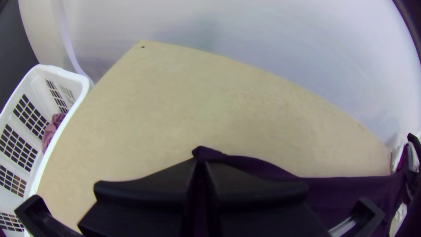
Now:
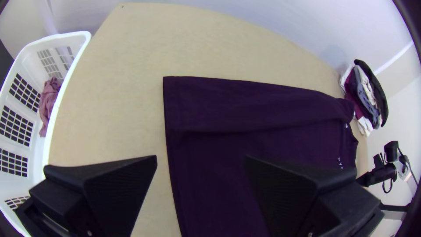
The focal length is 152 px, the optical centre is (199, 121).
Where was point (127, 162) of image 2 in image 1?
on the gripper
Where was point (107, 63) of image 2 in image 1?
[90, 163]
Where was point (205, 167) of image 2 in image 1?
out of view
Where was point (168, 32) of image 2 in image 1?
[204, 118]
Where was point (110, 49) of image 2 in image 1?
[100, 133]
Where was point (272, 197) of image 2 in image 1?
on the gripper
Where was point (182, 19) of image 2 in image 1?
[231, 90]
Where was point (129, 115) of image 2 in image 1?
out of view
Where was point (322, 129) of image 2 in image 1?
out of view
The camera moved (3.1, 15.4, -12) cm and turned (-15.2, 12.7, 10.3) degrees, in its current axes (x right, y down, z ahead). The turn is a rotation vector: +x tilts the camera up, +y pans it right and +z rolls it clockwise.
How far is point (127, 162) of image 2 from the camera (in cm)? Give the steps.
Match in image 1: it moves with the camera, so can't triangulate
Estimated depth ≈ 7.3 cm
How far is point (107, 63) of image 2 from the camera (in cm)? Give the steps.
Match in image 1: (90, 163)
Lens distortion: too large to triangulate
Estimated depth ≈ 24.2 cm
